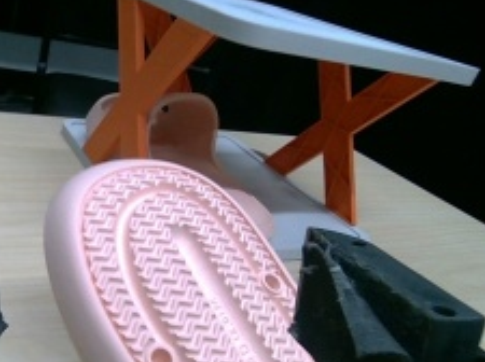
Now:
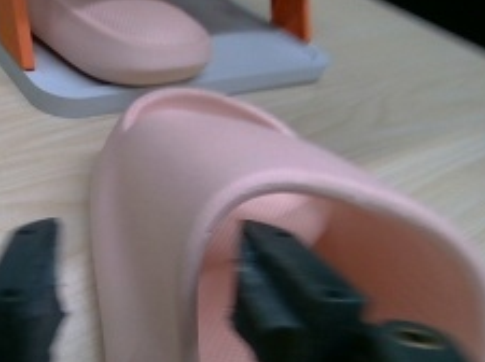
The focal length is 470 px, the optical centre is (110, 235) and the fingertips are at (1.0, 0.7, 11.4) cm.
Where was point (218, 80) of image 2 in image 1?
[278, 250]
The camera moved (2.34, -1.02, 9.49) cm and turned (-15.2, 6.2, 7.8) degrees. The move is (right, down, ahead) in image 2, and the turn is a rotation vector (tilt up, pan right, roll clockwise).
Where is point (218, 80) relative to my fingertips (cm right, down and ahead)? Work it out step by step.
In image 1: (278, 250)
Lens distortion: small
Corrected for the turn = (278, 250) rotated by (15.2, -6.2, -7.8) degrees = (219, 105)
Disparity in y = 105 - 80 = 25 px
Pixels from centre = 105 - 235 = -130 px
Depth = (focal length * move down - pixels from centre * move ahead) / disparity = (470 * (-1.02) - (-130) * 9.49) / 25 = (-479.4 - (-1233.7)) / 25 = 754.3 / 25 = 30.2 cm
Right of the camera = (x - centre x) * depth / focal length = (218 - 110) * 30.2 / 470 = 6.9 cm
Down from the camera = (y - centre y) * depth / focal length = (80 - 235) * 30.2 / 470 = -10.0 cm
Offset = (right, down, depth) - fingertips = (6.9, -10.0, 30.2) - (1.0, 0.7, 11.4) = (5.9, -10.7, 18.8) cm
Between the fingers? no
